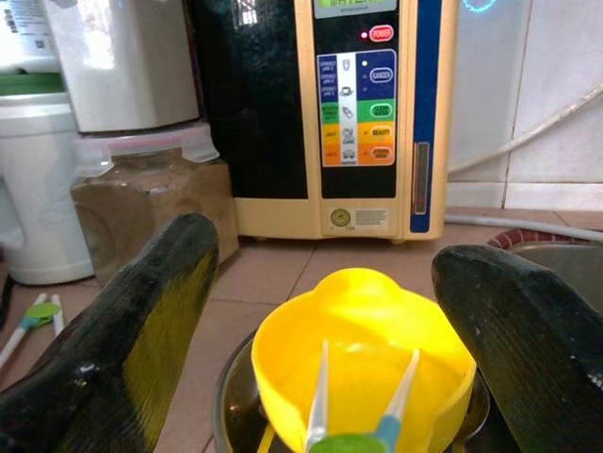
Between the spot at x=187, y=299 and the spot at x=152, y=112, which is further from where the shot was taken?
The spot at x=152, y=112
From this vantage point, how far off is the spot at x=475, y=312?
8.6 cm
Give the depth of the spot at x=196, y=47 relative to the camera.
36.1 cm
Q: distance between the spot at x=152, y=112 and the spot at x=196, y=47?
9.3 cm
